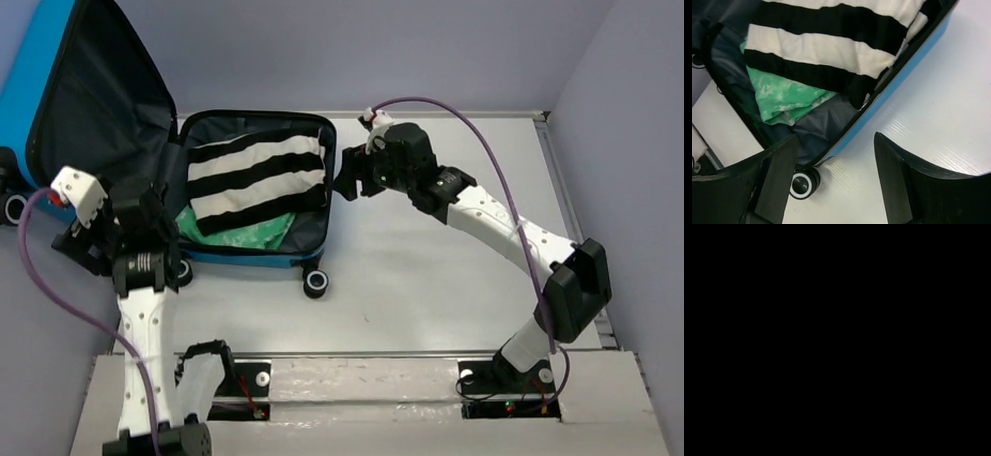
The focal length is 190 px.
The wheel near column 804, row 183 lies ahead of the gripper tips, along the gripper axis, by 4.1 cm.
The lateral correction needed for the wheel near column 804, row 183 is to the left.
